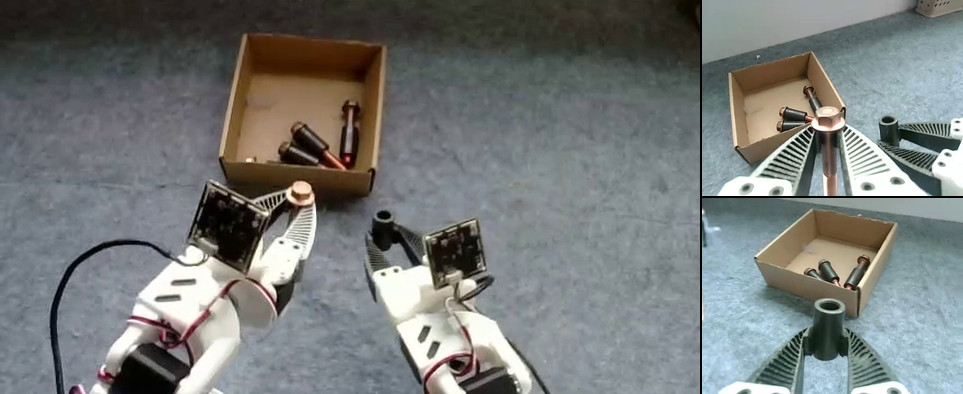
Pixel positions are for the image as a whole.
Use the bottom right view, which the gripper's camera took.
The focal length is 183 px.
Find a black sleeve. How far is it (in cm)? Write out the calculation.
Location: (828, 326)
Opposite edges: (822, 360), (829, 298)
Apparent size = sqrt((829 - 822)^2 + (360 - 298)^2) = 62 px
Physical size: about 3.7 cm
Depth = focal length * physical size / apparent size = 183 * 3.7 / 62 = 10.9 cm
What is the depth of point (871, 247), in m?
0.323
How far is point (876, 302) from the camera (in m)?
0.245
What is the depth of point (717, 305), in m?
0.256
